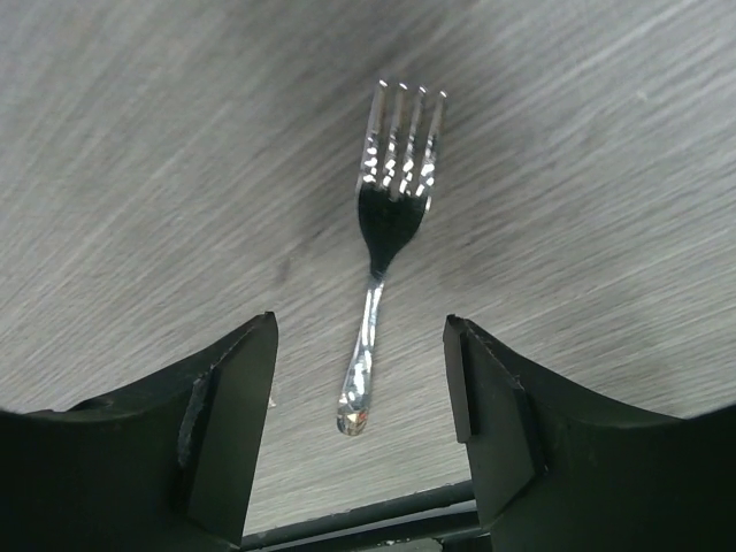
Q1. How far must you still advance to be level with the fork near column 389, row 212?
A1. Approx. 3.0 cm.

